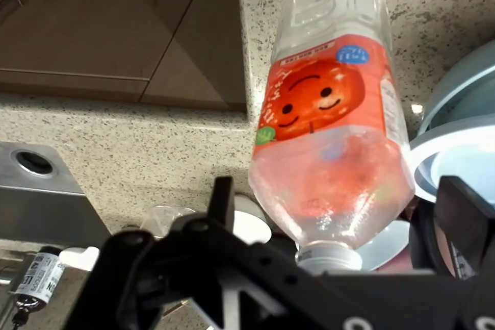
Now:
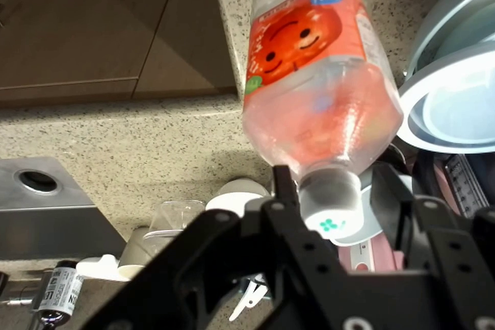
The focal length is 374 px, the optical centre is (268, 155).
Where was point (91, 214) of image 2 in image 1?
[82, 204]
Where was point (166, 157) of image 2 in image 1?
[165, 163]
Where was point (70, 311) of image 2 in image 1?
[46, 298]
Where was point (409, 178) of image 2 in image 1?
[407, 224]
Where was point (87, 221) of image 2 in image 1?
[77, 210]
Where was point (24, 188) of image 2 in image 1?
[19, 168]
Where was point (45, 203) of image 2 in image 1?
[38, 185]
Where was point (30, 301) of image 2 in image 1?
[8, 282]
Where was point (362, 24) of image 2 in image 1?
[385, 91]
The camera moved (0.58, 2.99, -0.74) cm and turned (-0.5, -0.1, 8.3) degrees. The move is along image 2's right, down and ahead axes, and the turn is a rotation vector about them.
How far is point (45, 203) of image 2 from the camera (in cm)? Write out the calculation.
Same point in image 1: (38, 185)
Lens distortion: small
Without the rotation = (38, 185) rotated by (0.5, 0.1, -8.3) degrees = (46, 214)
Disparity in y = 214 - 203 = 11 px
Pixels from centre = 214 - 155 = 59 px
Depth = (focal length · move down - pixels from centre · move ahead) / disparity = (374 · 2.99 - 59 · (-0.74)) / 11 = (1118.26 - (-43.66)) / 11 = 1161.92 / 11 = 105.6 cm
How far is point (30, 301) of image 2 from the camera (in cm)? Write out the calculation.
Same point in image 1: (8, 282)
Lens distortion: small
Without the rotation = (8, 282) rotated by (0.5, 0.1, -8.3) degrees = (31, 314)
Disparity in y = 314 - 301 = 13 px
Pixels from centre = 314 - 155 = 159 px
Depth = (focal length · move down - pixels from centre · move ahead) / disparity = (374 · 2.99 - 159 · (-0.74)) / 13 = (1118.26 - (-117.66)) / 13 = 1235.92 / 13 = 95.1 cm
